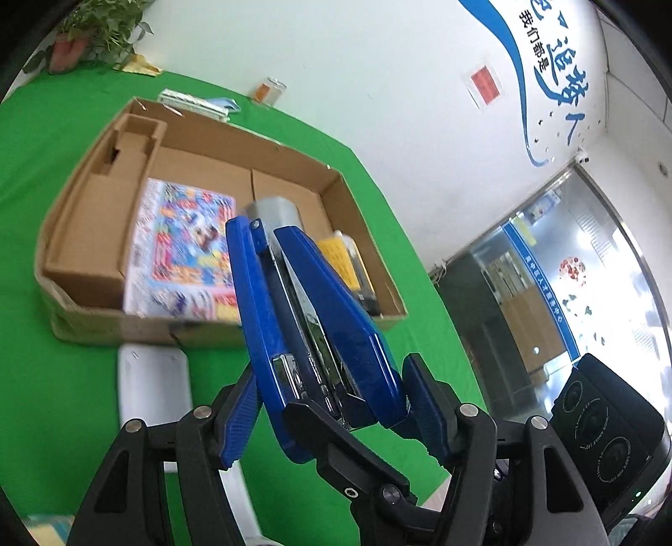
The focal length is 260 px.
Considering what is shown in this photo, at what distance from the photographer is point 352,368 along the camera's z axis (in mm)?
111

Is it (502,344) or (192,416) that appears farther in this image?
(502,344)

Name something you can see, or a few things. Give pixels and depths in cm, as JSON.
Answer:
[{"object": "blue stapler", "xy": [294, 319], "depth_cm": 12.9}, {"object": "colourful booklet", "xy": [185, 248], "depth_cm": 25.3}]

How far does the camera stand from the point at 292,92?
761 mm

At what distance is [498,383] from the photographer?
225.9cm

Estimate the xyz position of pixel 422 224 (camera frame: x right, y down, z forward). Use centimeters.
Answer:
(69.6, -52.1, 196.2)

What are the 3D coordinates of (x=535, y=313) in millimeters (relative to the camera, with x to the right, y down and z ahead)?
(2044, 262, 2060)

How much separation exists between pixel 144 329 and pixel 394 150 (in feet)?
4.45

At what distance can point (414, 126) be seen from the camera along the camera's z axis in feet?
3.54

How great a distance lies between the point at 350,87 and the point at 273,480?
3.890 feet

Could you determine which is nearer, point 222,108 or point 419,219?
point 222,108

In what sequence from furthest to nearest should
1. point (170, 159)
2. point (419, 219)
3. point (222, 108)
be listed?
point (419, 219), point (222, 108), point (170, 159)

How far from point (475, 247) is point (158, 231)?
2995 millimetres

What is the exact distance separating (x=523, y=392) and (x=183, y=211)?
9.975 ft

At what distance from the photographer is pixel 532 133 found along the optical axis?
123.9 centimetres

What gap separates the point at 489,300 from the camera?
2.46 metres

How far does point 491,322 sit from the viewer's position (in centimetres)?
241.2

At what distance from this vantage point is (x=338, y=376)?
0.379 ft
